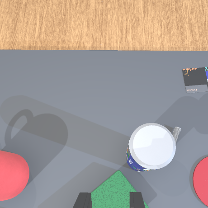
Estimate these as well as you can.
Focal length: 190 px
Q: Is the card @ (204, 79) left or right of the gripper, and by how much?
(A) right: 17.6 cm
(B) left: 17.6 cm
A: (A)
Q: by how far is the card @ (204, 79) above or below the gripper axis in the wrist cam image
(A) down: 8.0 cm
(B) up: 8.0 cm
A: (B)
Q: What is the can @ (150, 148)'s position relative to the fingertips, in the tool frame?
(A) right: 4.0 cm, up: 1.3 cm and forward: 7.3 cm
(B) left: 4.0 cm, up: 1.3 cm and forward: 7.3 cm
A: (A)
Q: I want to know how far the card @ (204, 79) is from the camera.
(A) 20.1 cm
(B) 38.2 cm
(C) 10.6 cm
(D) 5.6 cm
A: (B)
